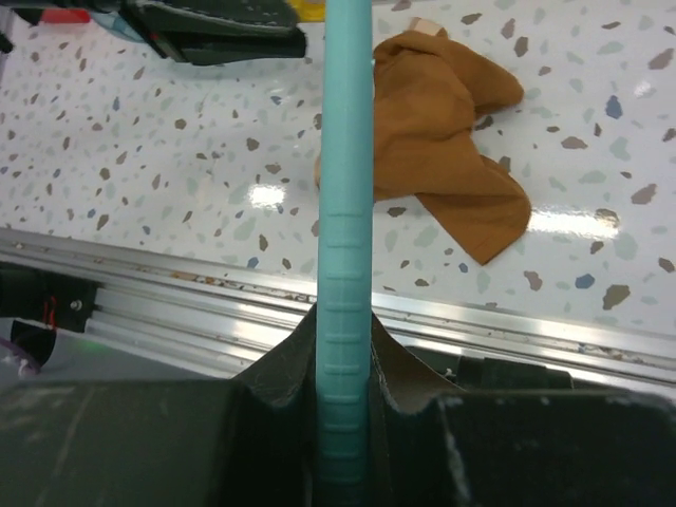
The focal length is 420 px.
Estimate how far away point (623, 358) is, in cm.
34.2
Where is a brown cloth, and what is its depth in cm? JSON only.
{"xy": [435, 87], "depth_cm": 34.7}
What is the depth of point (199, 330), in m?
0.48
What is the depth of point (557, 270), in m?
0.36
